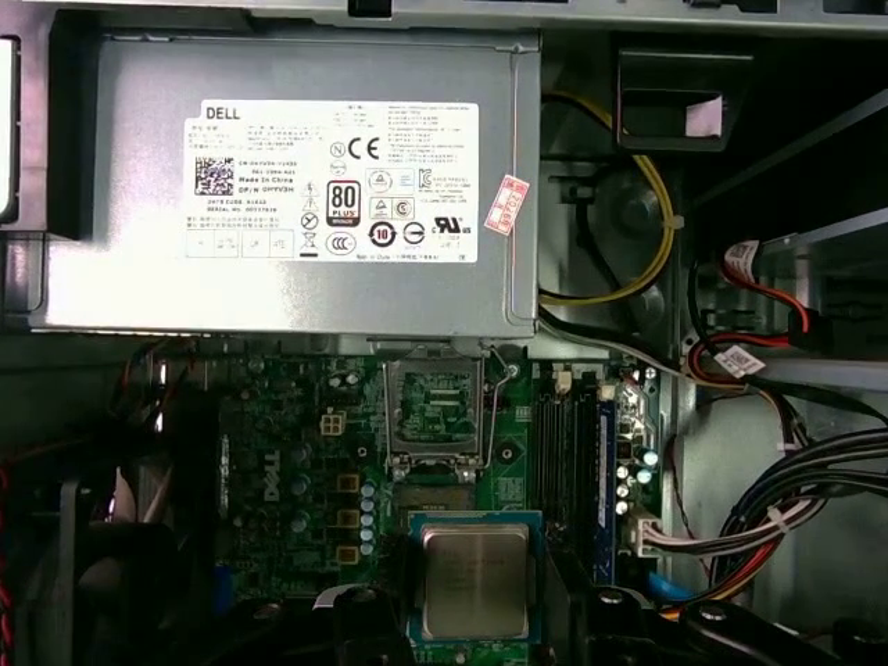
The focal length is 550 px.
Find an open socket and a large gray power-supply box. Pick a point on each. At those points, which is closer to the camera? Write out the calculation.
Open socket: at (433, 418), depth ~ 28.5 cm
Large gray power-supply box: at (293, 182), depth ~ 14.4 cm
Depths: 14.4 < 28.5
Closer to the camera: large gray power-supply box
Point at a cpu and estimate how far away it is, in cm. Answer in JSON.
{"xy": [475, 580], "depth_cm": 15.1}
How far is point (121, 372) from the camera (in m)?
0.201
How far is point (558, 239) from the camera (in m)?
0.298
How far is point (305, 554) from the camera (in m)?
0.283
